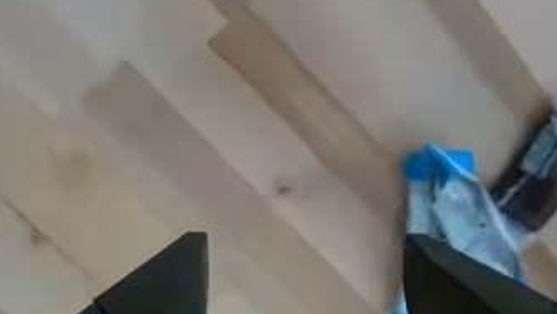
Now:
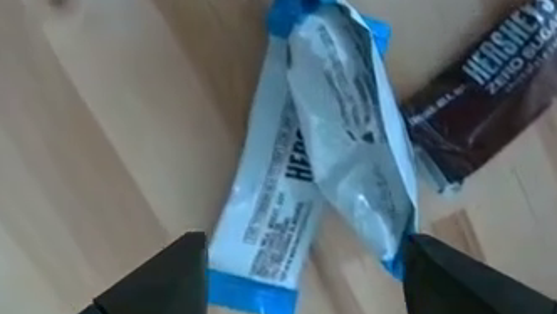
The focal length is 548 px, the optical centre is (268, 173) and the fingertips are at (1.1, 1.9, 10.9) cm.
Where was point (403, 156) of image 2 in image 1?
[505, 231]
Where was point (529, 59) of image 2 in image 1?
out of view
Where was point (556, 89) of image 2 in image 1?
out of view
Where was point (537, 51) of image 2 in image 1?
out of view
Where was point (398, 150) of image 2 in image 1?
[503, 229]
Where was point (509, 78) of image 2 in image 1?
[550, 167]
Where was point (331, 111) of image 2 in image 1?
[460, 218]
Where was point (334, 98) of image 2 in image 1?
[461, 211]
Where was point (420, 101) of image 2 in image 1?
[500, 189]
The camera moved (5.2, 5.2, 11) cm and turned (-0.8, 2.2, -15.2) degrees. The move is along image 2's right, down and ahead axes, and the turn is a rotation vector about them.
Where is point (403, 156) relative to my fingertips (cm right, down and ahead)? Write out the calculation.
Same point in image 1: (505, 231)
Lens distortion: small
Without the rotation = (505, 231) rotated by (0.8, -2.2, 15.2) degrees = (458, 279)
Disparity in y = 279 - 156 = 123 px
Pixels from centre = 279 - 173 = 106 px
Depth = (focal length × move down - pixels from centre × move ahead) / disparity = (548 × 5.2 - 106 × 11) / 123 = (2849.6 - 1166) / 123 = 1683.6 / 123 = 13.7 cm
Right of the camera = (x - centre x) × depth / focal length = (403 - 268) × 13.7 / 548 = 3.4 cm
Down from the camera = (y - centre y) × depth / focal length = (156 - 173) × 13.7 / 548 = -0.4 cm
Offset = (right, down, depth) - fingertips = (3.4, -0.4, 13.7) - (1.1, 1.9, 10.9) = (2.3, -2.3, 2.8) cm
Between the fingers? no
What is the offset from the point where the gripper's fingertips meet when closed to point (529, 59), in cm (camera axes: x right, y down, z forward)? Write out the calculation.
Same point in image 1: out of view, so can't triangulate
Depth ≈ 14.5 cm
Right of the camera = (x - centre x) × depth / focal length = (529 - 268) × 14.5 / 548 = 6.9 cm
Down from the camera = (y - centre y) × depth / focal length = (59 - 173) × 14.5 / 548 = -3.0 cm
Offset = (right, down, depth) - fingertips = (6.9, -3.0, 14.5) - (1.1, 1.9, 10.9) = (5.8, -4.9, 3.6) cm
Between the fingers? no
